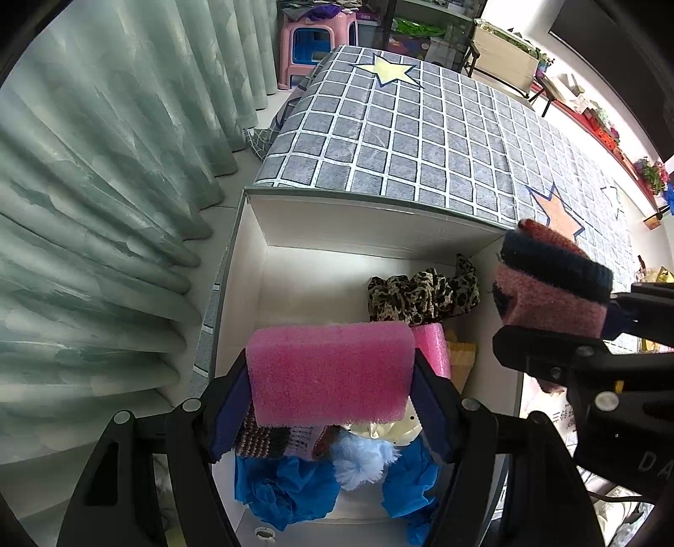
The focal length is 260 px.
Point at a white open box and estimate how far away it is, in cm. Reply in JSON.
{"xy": [337, 219], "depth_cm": 18.6}
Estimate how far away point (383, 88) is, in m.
0.308
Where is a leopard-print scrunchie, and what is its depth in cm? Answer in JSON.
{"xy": [421, 295], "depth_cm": 16.8}
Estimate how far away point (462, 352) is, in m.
0.185
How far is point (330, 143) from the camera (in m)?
0.277
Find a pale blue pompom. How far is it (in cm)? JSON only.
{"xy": [362, 461], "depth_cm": 15.6}
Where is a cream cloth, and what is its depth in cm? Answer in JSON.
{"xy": [387, 429], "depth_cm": 14.5}
